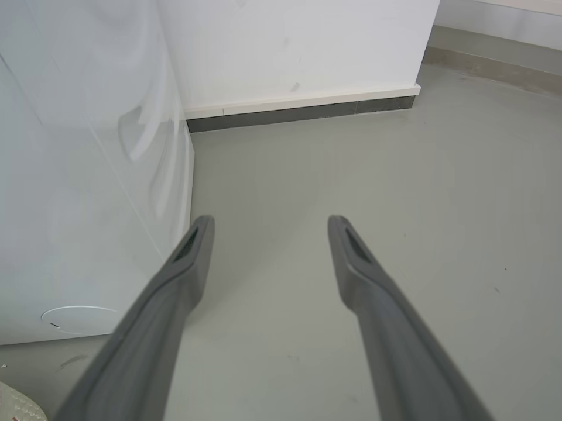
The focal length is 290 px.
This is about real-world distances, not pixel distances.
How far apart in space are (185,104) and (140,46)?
0.396 meters

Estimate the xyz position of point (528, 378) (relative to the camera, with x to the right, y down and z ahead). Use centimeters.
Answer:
(36.2, 24.6, 42.5)

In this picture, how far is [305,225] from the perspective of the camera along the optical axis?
2.035ft

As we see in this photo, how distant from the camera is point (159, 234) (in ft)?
1.290

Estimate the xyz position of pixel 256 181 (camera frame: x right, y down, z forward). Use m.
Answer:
(-0.062, -0.073, 0.715)

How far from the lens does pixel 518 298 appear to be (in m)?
0.508

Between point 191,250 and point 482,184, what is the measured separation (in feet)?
2.589

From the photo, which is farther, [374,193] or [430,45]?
[430,45]

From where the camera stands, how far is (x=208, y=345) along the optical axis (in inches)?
18.06

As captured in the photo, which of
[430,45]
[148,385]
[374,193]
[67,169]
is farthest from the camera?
[430,45]

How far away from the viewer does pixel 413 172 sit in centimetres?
72.8

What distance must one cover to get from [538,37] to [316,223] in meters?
1.288

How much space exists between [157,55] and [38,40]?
1.238ft

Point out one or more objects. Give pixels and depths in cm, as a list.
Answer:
- dark skirting (302,111): 86.4 cm
- washing machine (39,175): 20.7 cm

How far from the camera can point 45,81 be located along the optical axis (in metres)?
0.187

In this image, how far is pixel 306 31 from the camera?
2.321ft

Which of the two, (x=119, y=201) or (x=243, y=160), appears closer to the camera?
(x=119, y=201)

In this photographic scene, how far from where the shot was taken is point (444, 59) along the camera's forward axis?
1.137 metres
